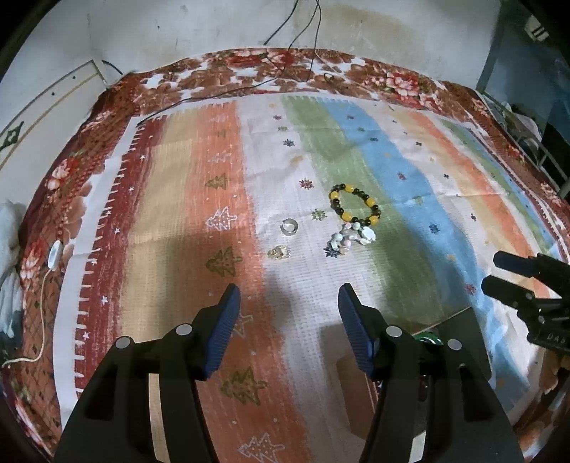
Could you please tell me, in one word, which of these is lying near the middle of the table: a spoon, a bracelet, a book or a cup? Bracelet
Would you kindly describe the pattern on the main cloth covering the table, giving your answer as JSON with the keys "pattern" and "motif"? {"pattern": "stripes", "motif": "stars"}
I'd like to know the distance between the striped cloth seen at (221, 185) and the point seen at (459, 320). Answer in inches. 13.9 in
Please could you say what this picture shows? A few small pieces of jewellery lie on a cloth-covered table, with black gripper fingers and an open box at the near edge.
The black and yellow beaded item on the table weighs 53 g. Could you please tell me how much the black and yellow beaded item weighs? 53 g
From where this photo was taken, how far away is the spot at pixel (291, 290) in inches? 9.1 in
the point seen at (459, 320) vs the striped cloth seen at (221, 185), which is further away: the striped cloth
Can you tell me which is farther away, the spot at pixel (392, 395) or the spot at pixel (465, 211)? the spot at pixel (465, 211)
